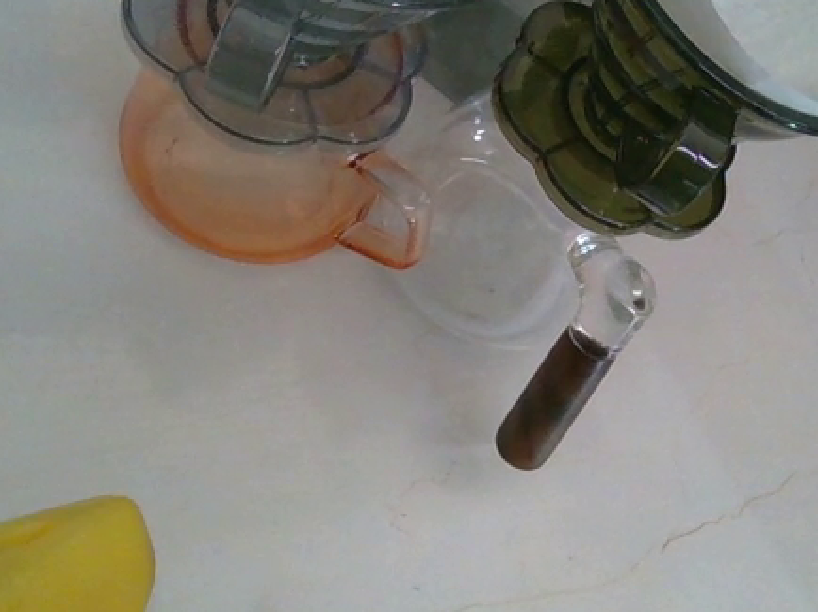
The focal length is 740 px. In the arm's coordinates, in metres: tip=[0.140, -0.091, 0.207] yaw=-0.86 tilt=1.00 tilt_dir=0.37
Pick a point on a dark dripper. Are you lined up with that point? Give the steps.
Dark dripper: at (630, 128)
Going straight down, the gripper lands at: (256, 597)
Offset right in the image ≈ 0.068 m
Offset up in the image ≈ 0.122 m
Image right, in the arm's axes = (cos(yaw), sin(yaw)) = (cos(-0.86), sin(-0.86)) = (0.652, -0.758)
Image up, in the arm's axes = (-sin(yaw), cos(yaw)) = (0.758, 0.652)
Move = offset right × image right + offset up × image up = 0.068 × (0.652, -0.758) + 0.122 × (0.758, 0.652) = (0.137, 0.028) m
Goal = tip + move = (0.140, -0.091) + (0.137, 0.028) = (0.277, -0.063) m
Distance to move = √(0.137² + 0.028²) = 0.140 m
Lined up (within 0.02 m)? 0.140 ≥ 0.02, so no
